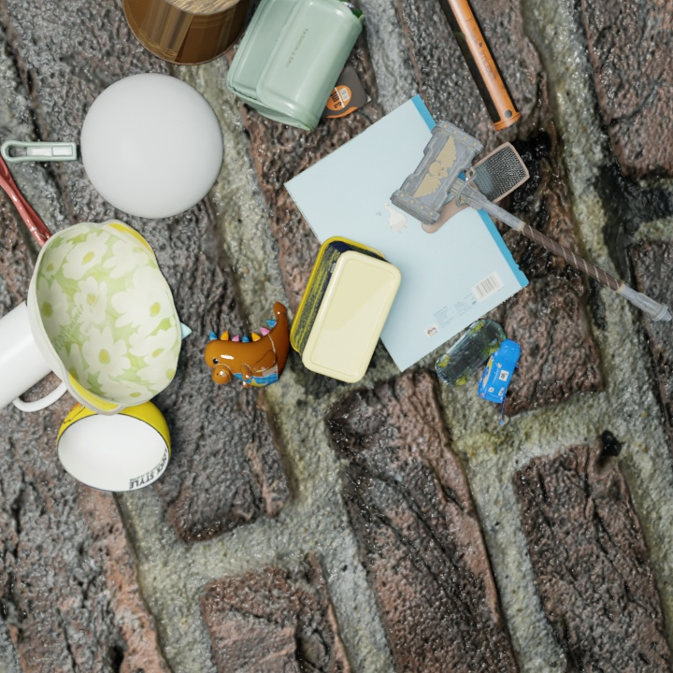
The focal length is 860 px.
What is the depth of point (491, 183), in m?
0.896
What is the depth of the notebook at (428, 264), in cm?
95.7
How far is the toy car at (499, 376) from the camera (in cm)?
97.2
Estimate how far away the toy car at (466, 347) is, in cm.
97.8
